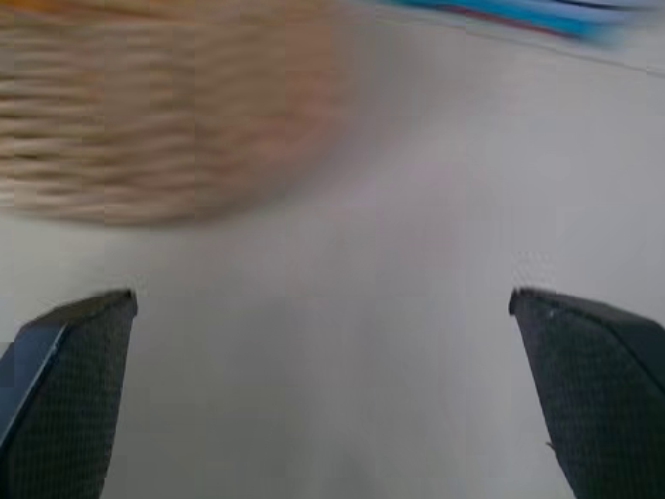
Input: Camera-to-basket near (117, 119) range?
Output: 17.0 cm or so.
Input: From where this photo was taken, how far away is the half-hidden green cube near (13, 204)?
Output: The camera can't see the half-hidden green cube from here.
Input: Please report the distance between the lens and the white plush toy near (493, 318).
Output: I can't answer that: there isn't a white plush toy in the photo.
